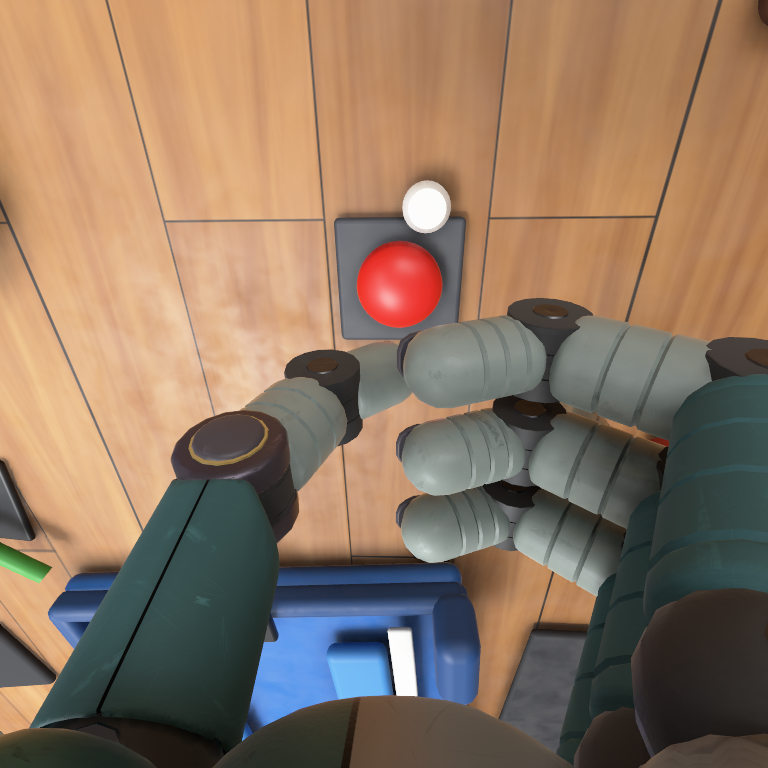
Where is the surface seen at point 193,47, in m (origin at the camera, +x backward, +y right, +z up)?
(-0.284, -0.128, 0.227)

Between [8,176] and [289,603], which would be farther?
[289,603]

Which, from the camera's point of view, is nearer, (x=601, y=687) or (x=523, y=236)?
(x=601, y=687)

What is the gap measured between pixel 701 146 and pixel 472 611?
18.94 inches

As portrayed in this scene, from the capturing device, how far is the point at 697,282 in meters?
0.352

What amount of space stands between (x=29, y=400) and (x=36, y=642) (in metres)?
0.494

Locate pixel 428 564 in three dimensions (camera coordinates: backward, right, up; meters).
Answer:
(-0.529, 0.056, -0.226)

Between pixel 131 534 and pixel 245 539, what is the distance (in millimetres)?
536

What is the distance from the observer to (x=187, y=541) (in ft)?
0.321

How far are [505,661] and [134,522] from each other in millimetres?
576

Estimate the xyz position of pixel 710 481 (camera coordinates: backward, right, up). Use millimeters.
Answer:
(-72, 56, -17)

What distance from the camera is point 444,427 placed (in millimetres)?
143

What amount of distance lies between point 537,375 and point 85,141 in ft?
1.223

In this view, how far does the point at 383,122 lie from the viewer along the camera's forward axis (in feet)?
0.992

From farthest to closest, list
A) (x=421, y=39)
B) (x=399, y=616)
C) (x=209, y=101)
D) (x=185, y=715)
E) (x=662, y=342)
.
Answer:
1. (x=399, y=616)
2. (x=209, y=101)
3. (x=421, y=39)
4. (x=662, y=342)
5. (x=185, y=715)

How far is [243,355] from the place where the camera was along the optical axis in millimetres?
400

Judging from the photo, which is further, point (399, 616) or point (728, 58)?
point (399, 616)

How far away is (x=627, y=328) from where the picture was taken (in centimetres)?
12.0

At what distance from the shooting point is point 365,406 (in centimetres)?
17.8

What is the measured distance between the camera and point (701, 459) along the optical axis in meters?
0.078

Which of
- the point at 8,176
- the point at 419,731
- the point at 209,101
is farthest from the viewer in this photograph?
the point at 8,176

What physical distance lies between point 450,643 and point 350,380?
40.1 centimetres

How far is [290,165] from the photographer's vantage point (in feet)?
1.043
